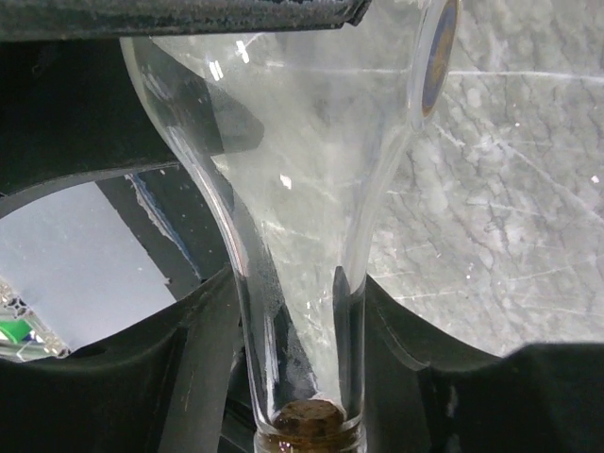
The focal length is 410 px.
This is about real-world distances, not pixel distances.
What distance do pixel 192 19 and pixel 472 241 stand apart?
23.1 centimetres

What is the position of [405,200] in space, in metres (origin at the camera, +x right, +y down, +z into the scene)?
(0.065, -0.016, 0.256)

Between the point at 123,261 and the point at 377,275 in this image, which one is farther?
the point at 123,261

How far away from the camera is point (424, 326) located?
0.09 meters

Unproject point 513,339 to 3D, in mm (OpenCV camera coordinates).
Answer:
(150, 80, 286)

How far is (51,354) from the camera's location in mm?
717

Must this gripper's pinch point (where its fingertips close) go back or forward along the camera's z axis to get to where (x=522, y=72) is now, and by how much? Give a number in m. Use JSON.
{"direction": "forward", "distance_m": 0.040}

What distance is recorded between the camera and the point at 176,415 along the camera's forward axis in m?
0.08

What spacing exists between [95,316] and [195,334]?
0.55 meters

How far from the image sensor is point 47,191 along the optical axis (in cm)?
14.3

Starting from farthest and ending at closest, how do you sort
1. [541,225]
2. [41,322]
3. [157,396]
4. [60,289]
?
[41,322] → [60,289] → [541,225] → [157,396]

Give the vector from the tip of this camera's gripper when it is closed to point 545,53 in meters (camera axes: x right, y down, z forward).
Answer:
(0.113, -0.096, 0.032)

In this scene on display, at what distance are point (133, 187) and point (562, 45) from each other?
31.9cm

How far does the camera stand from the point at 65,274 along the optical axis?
52.4cm

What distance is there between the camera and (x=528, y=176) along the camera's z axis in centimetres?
21.6

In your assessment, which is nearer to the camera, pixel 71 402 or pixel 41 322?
pixel 71 402

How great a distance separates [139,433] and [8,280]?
708 mm

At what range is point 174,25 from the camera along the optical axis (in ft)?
0.21

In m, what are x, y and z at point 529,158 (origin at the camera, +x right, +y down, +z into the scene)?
(0.119, -0.036, 0.210)

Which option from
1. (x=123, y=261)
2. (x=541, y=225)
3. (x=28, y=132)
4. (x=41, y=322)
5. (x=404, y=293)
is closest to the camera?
(x=28, y=132)

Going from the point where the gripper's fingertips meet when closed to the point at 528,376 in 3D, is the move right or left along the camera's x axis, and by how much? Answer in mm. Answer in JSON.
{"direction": "right", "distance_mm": 23}

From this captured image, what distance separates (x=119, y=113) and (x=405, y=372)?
0.415ft

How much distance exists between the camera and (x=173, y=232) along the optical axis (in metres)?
0.37

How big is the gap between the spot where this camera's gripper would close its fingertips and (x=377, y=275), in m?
0.17

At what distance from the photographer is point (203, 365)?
10.0 centimetres

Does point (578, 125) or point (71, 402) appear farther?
point (578, 125)

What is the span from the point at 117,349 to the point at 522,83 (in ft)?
0.67
